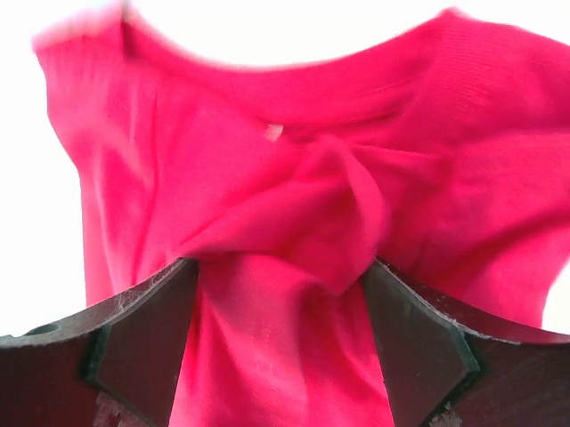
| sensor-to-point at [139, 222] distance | 16.3 cm |
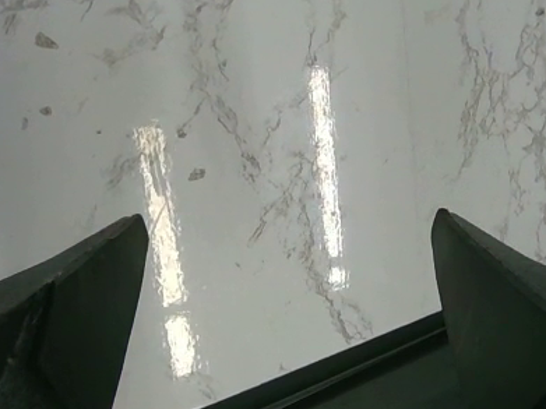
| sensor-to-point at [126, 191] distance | 29.4 cm |
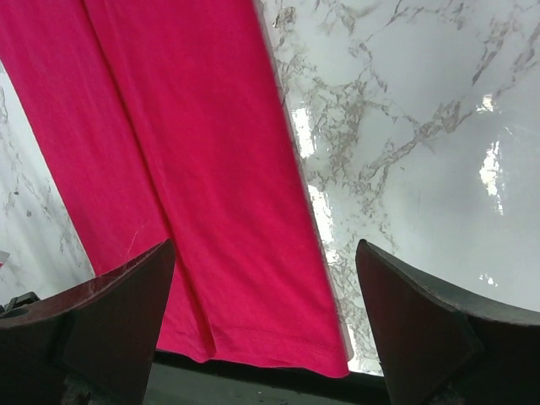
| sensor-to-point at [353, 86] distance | 16.8 cm |
